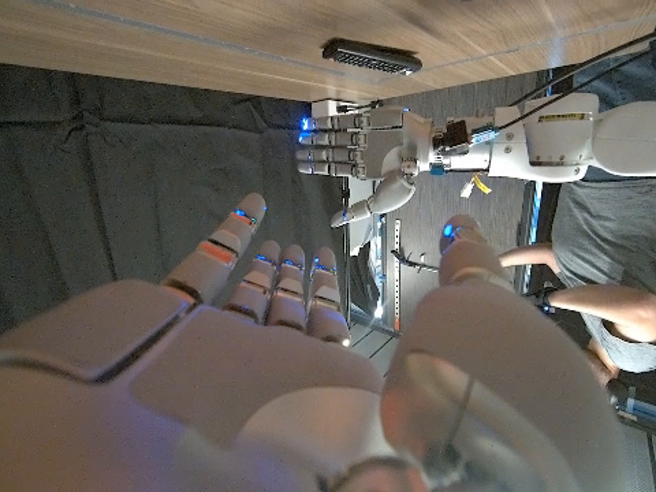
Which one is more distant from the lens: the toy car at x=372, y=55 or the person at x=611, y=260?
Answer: person
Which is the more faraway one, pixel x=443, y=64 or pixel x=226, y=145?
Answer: pixel x=226, y=145
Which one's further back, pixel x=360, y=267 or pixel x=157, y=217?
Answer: pixel x=360, y=267
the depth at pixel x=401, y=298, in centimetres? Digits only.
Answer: 233.5
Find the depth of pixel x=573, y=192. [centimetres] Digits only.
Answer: 97.0
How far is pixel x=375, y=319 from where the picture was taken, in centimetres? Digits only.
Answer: 250.3
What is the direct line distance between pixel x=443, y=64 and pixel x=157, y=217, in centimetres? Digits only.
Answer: 70.8
